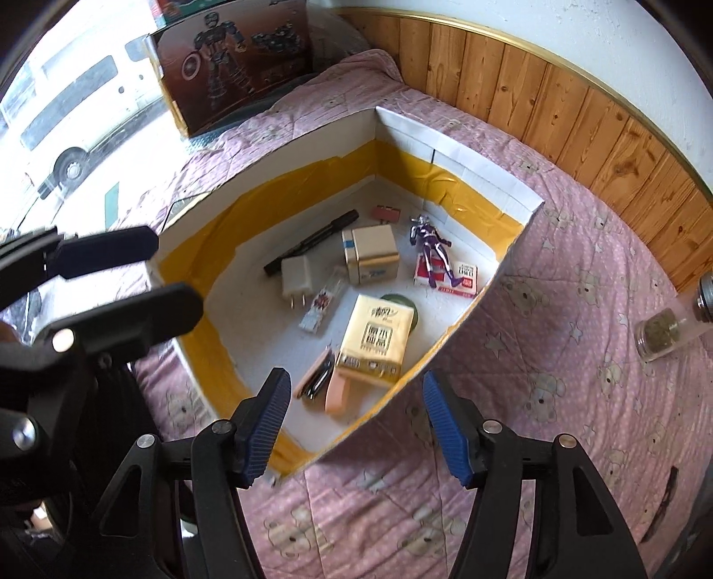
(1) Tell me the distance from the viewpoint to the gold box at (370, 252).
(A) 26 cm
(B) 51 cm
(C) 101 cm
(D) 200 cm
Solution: (A)
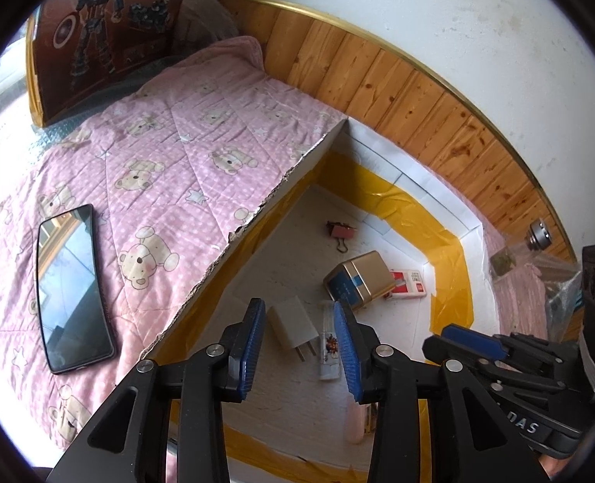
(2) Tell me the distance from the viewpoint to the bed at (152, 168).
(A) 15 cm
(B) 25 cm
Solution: (B)
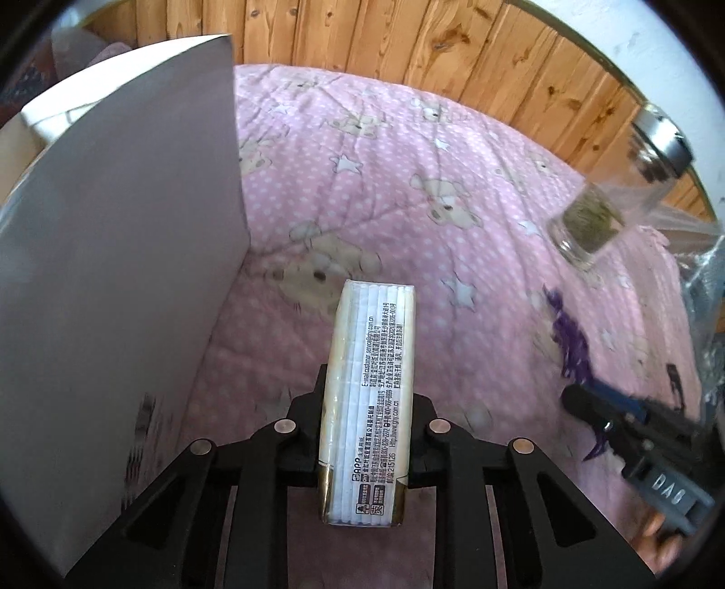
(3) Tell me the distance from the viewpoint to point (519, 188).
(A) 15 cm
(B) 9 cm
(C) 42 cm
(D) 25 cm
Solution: (D)
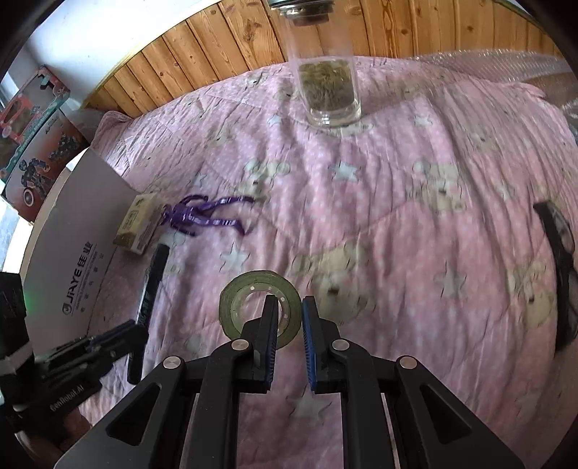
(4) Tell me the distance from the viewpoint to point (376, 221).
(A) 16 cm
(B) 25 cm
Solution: (A)
